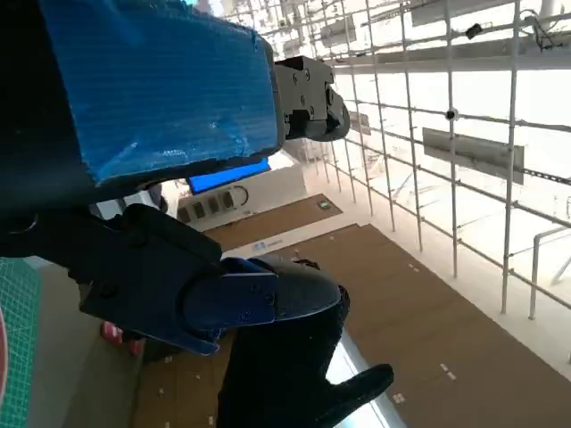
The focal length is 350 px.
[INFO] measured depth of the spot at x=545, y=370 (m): 2.030
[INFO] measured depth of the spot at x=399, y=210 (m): 3.990
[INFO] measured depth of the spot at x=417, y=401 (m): 1.995
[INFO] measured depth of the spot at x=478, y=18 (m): 2.394
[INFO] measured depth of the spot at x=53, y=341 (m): 1.668
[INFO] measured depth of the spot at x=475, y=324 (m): 2.408
